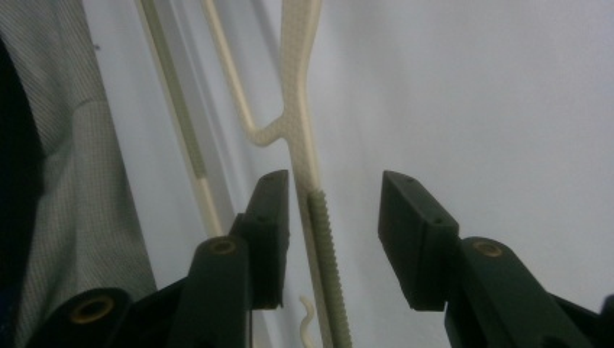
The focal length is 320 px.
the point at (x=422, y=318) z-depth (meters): 0.173
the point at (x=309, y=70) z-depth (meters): 0.183
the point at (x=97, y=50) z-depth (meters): 0.176
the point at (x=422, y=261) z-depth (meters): 0.071
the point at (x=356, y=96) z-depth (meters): 0.184
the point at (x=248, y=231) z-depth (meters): 0.070
